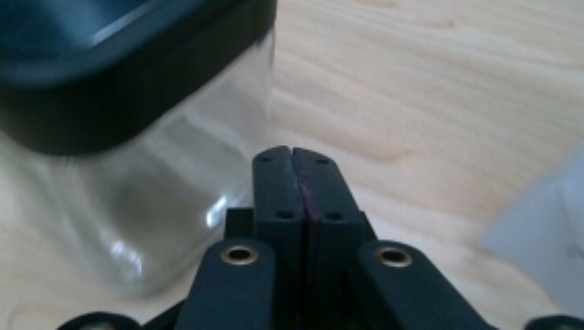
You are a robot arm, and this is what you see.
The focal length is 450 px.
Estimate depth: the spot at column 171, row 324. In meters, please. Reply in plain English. 0.066 meters from the camera.
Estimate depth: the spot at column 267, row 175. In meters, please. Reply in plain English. 0.094 meters from the camera.
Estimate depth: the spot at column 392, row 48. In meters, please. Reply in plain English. 0.220 meters from the camera.
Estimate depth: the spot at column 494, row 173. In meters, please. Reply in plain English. 0.173 meters from the camera.
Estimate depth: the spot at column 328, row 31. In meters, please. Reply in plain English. 0.226 meters from the camera.
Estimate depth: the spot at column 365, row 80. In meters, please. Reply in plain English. 0.204 meters from the camera.
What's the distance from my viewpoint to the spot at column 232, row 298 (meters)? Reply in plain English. Depth: 0.062 meters.
